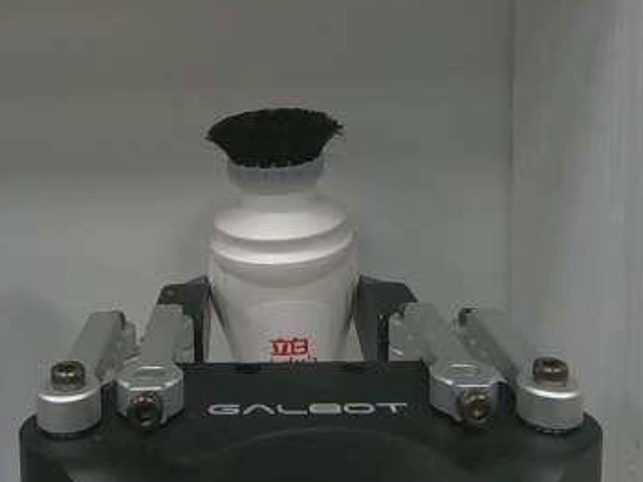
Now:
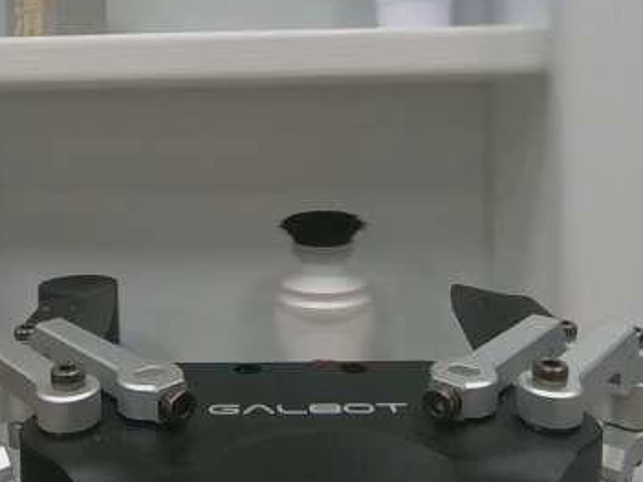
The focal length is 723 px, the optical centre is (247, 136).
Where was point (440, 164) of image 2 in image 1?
[439, 40]
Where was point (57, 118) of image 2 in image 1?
out of view
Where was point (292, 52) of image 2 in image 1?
out of view
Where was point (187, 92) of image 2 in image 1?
out of view
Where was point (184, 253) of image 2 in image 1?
[74, 179]
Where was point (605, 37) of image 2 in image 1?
out of view
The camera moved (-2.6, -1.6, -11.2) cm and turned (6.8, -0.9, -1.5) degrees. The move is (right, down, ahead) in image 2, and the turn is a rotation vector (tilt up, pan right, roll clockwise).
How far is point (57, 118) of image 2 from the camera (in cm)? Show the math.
In image 1: out of view, so can't triangulate
Depth ≈ 37.0 cm
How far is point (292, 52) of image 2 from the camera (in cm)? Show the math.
In image 1: out of view, so can't triangulate
Depth ≈ 26.3 cm
